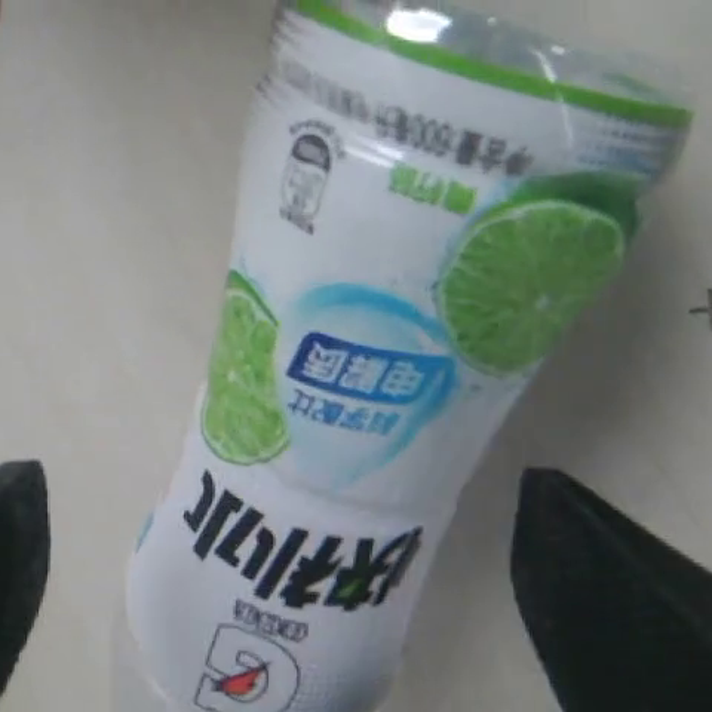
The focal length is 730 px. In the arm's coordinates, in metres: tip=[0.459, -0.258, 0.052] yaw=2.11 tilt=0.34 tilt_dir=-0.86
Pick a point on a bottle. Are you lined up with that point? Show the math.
Bottle: at (374, 373)
Going straight down, the gripper lands at: (312, 478)
Error right in the image ≈ 0.010 m
Error up in the image ≈ 0.022 m
Image right, in the arm's axes = (cos(yaw), sin(yaw)) = (cos(2.11), sin(2.11)) = (-0.513, 0.858)
Image up, in the arm's axes = (-sin(yaw), cos(yaw)) = (-0.858, -0.513)
Move = error right × image right + error up × image up = 0.010 × (-0.513, 0.858) + 0.022 × (-0.858, -0.513) = (-0.024, -0.003) m
Goal = tip + move = (0.459, -0.258) + (-0.024, -0.003) = (0.435, -0.261) m
Length of the move = √((-0.024)² + (-0.003)²) = 0.024 m
Lined up (within 0.02 m)? 0.024 ≥ 0.02, so no
